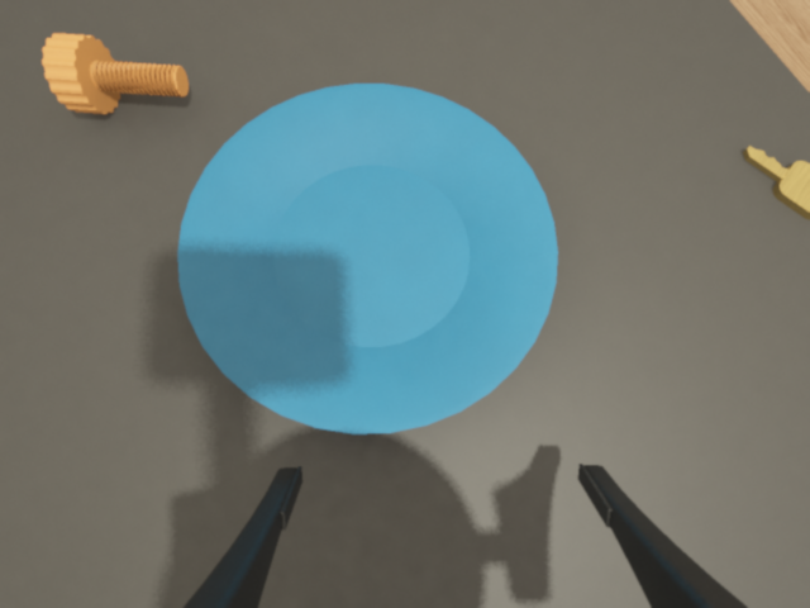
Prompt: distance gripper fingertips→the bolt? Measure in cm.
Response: 20.1 centimeters

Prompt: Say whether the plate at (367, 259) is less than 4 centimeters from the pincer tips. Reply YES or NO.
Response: NO

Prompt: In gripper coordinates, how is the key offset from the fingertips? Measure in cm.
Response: right: 15.7 centimeters, up: 9.1 centimeters, forward: 8.0 centimeters

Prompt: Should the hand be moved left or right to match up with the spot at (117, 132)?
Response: left

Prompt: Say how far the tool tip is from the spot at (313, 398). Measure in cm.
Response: 4.8 centimeters

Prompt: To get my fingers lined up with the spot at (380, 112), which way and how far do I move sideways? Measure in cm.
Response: left: 2.2 centimeters

